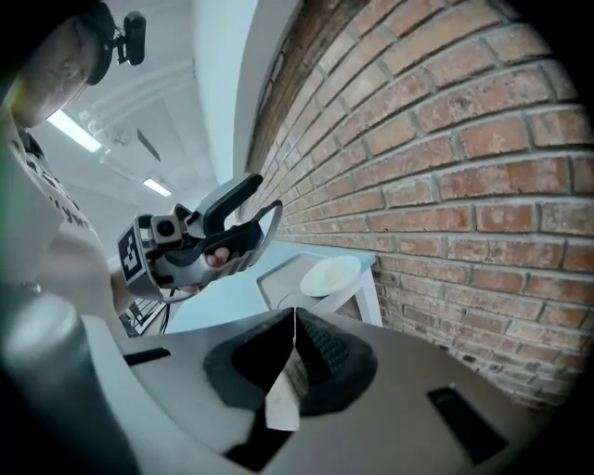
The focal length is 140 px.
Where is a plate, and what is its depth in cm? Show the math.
Location: (328, 274)
Edge pixels: (299, 287), (360, 263)
Size in pixels = sqrt((360 - 299)^2 + (287 - 263)^2) = 66 px
True size: about 16.4 cm
Distance from the camera = focal length * true size / size in pixels = 140 * 16.4 / 66 = 34.8 cm
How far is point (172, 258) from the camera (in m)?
0.10
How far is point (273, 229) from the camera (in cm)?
15.9
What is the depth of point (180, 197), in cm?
352.2
